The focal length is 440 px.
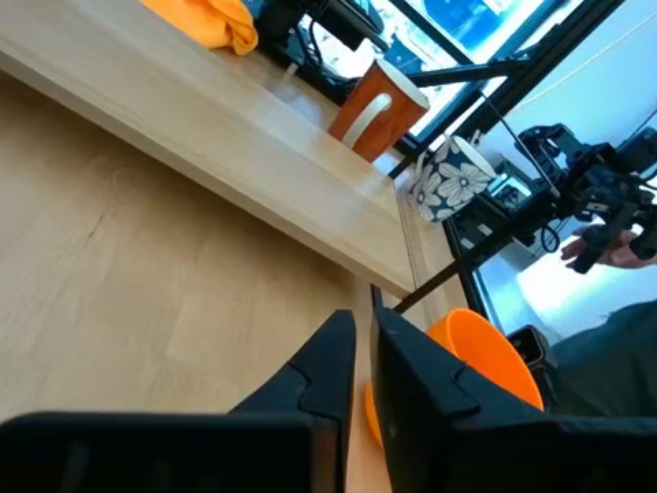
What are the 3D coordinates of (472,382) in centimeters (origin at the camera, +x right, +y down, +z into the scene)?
(2.2, 2.1, 6.7)

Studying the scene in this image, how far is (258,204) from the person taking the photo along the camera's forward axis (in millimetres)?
322

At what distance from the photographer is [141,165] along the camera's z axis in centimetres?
33.2

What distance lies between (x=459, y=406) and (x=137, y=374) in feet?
0.679

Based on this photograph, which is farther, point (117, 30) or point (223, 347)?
point (117, 30)

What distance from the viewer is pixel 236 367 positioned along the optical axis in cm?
26.7

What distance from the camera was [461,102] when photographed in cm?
79.2

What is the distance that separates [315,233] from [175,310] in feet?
0.401

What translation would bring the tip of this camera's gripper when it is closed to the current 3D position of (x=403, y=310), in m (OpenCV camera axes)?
(0.058, 0.036, 0.285)

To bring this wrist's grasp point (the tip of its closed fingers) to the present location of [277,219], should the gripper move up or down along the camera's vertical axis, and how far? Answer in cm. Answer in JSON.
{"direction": "up", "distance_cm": 4.0}

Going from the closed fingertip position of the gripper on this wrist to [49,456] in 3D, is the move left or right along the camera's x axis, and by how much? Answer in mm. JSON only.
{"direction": "left", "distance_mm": 31}

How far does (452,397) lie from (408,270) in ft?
1.110

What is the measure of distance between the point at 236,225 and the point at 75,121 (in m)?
0.137

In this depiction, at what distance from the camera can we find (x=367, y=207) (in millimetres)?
430

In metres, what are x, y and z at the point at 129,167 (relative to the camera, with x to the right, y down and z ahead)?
(-0.146, -0.058, 0.322)

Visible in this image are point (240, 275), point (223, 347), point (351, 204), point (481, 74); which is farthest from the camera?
point (481, 74)

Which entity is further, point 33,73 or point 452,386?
point 33,73

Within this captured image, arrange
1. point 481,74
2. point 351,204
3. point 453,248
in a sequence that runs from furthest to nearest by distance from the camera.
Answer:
point 481,74
point 453,248
point 351,204

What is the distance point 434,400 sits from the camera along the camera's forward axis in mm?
62

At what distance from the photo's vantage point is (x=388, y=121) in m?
0.564

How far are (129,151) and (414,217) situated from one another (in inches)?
15.79

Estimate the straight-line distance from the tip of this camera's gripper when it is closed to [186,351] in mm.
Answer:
175

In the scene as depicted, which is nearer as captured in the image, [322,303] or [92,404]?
[92,404]

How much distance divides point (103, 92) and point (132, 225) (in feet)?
0.293

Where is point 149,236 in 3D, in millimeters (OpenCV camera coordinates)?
(-118, -7, 292)

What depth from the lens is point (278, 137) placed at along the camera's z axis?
40.8cm

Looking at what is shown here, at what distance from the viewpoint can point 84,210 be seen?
27.1 cm
